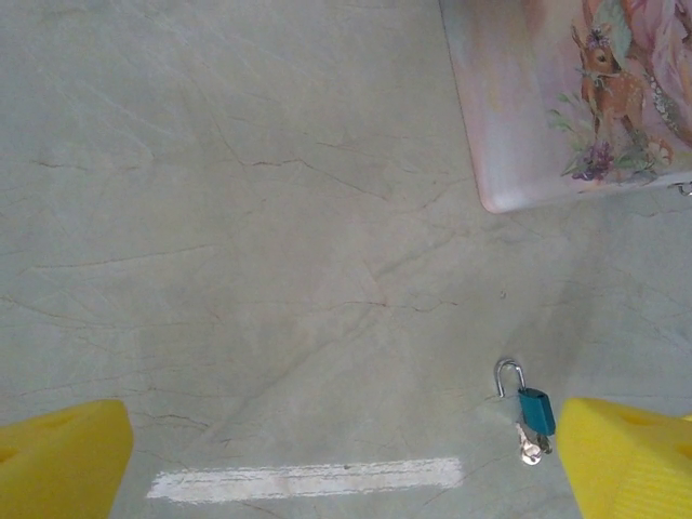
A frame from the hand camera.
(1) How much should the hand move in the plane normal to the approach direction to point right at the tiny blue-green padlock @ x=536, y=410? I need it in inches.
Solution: 5.0 right, 5.3 down
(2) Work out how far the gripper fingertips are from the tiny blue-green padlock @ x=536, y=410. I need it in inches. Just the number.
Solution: 9.0
